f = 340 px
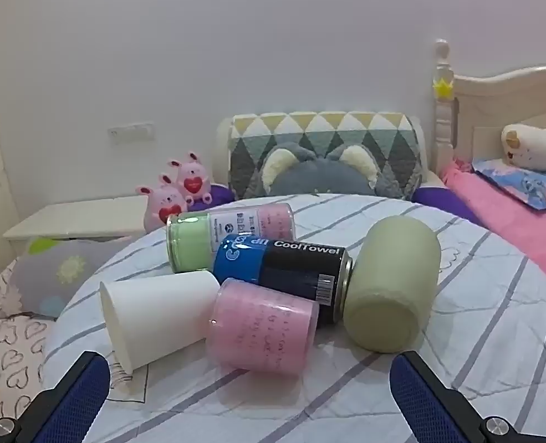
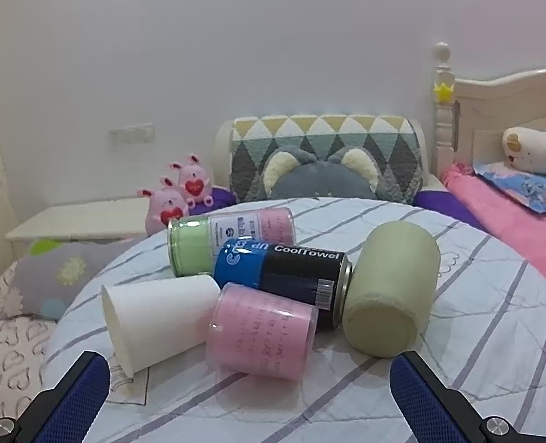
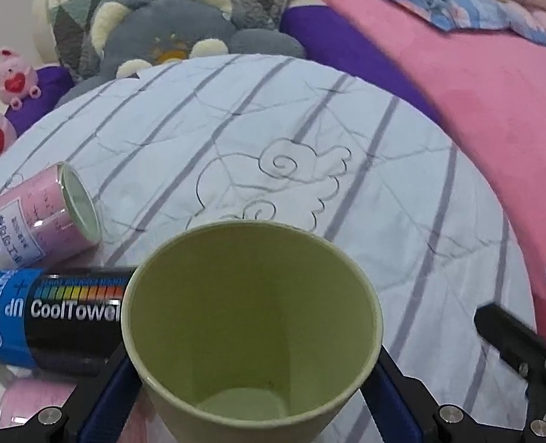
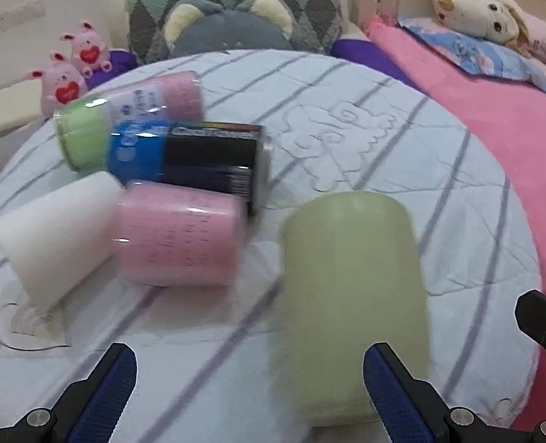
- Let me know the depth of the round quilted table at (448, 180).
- 284 millimetres.
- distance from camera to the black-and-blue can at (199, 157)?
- 214 millimetres.
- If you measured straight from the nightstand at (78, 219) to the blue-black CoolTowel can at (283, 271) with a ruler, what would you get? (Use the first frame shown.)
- 1332 millimetres.
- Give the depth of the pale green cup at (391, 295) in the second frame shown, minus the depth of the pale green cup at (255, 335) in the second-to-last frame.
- 89 millimetres.
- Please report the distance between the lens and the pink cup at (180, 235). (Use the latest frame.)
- 177 millimetres.
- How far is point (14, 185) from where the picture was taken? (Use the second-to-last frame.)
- 272 millimetres.
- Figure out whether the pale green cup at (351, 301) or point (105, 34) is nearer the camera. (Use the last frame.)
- The pale green cup at (351, 301).
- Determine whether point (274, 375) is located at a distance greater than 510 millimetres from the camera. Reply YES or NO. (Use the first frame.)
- NO.
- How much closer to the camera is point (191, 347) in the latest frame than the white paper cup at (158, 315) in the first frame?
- 37 millimetres.
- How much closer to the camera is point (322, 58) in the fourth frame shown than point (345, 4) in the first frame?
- 608 millimetres.
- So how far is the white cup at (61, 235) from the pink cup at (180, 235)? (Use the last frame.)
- 72 millimetres.
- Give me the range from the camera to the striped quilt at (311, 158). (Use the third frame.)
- 264 millimetres.
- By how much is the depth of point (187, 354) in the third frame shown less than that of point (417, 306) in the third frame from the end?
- 99 millimetres.
